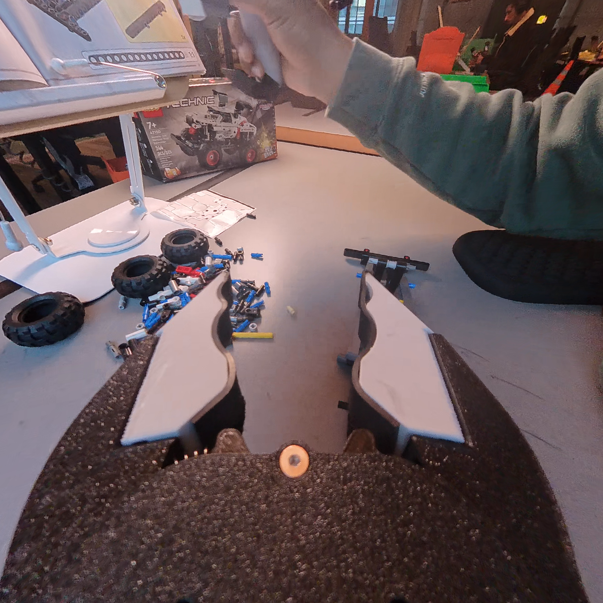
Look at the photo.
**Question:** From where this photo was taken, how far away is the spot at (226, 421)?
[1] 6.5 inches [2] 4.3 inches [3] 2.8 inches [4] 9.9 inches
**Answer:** 3

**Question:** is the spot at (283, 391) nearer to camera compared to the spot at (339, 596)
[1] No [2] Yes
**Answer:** 1

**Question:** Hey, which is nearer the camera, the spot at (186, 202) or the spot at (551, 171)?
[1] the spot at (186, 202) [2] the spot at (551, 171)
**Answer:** 2

